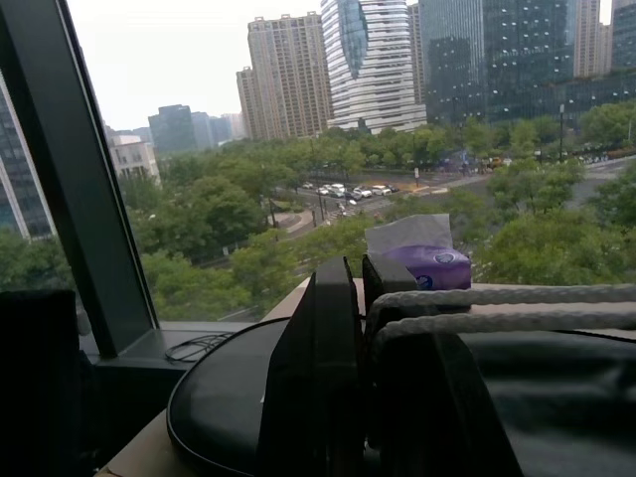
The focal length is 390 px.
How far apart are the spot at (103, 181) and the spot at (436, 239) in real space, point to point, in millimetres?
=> 869 mm
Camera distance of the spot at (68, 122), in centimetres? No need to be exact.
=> 90 cm
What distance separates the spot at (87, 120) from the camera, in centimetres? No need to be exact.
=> 95 cm
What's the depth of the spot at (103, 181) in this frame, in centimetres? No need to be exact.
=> 98 cm
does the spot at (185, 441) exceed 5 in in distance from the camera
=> Yes
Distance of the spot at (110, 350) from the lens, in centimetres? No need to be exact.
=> 95 cm
